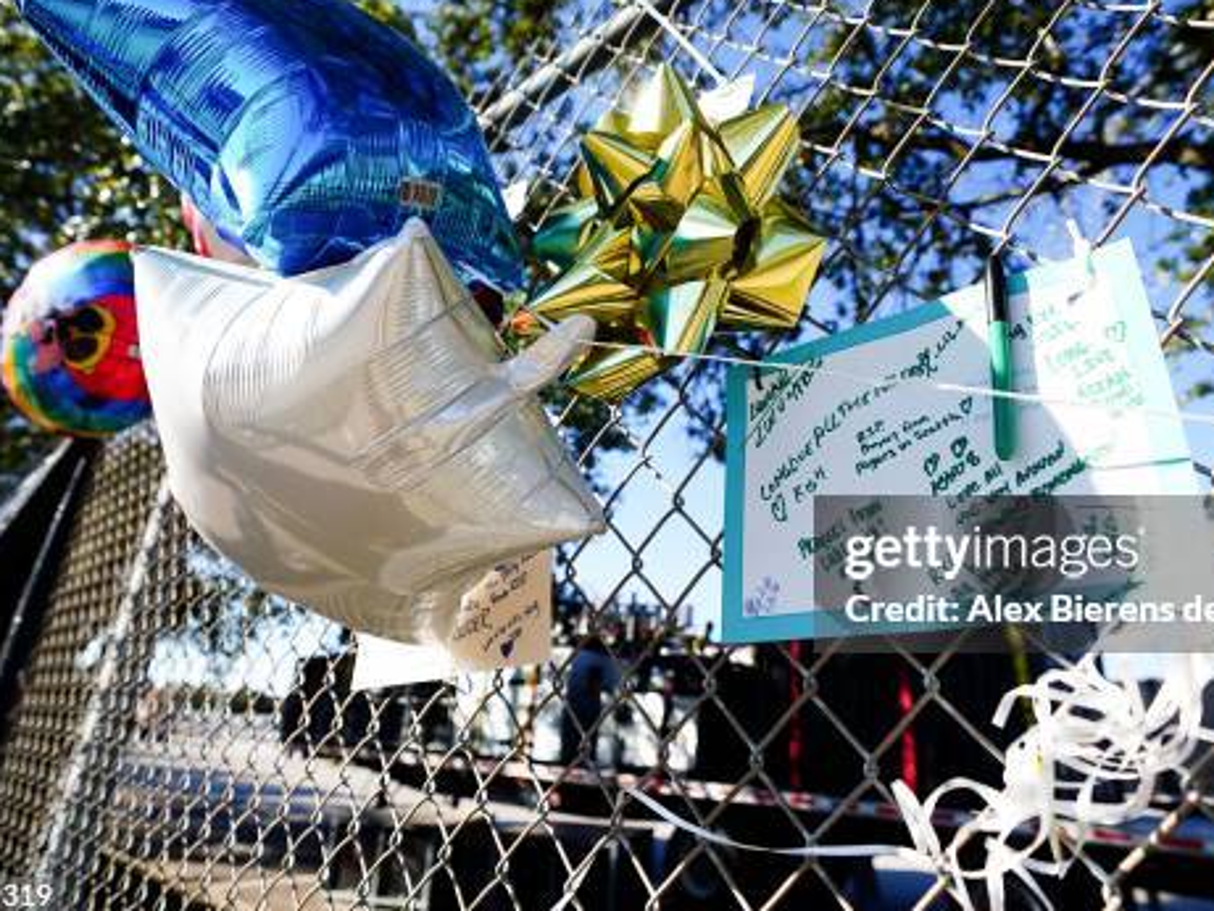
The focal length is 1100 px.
the blue foil balloon @ (285, 117) further from lens than the deflated white balloon @ (356, 427)
Reply YES or NO.
YES
How distant is the deflated white balloon @ (356, 427) from pixel (714, 254)? Roughly is fine. Reply in plain English.
The straight-line distance between pixel (714, 254) and the deflated white balloon @ (356, 427) is 262 mm.
What's the range from the camera to the blue pen? Roughly is fine. Reply in plain English.
Looking through the camera, the blue pen is about 647 mm away.
does pixel (1036, 509) sit closer to the lens than pixel (75, 11) does
Reply YES or NO.
YES
Tell me the distance from the camera to the gold foil bow. Roughly is fine. Reply in plain English.
From the viewpoint of this photo, the gold foil bow is 752 mm away.
Can you tell how far the handwritten note card @ (933, 427) is from the camera? Roughly is fine. Reply in plain English.
Along the camera's viewing axis, the handwritten note card @ (933, 427) is 675 mm out.
How far away does pixel (714, 254) sit from the point where this was shot? Roughly is fine. Reply in plain English.
The depth of pixel (714, 254) is 740 mm.
What distance separates the handwritten note card @ (933, 427) from the gold foil bow @ (675, 233)? Roughly is fine. Reply in plain English.
Measured in 3D, the distance from the handwritten note card @ (933, 427) to the gold foil bow @ (675, 233) is 219 mm.
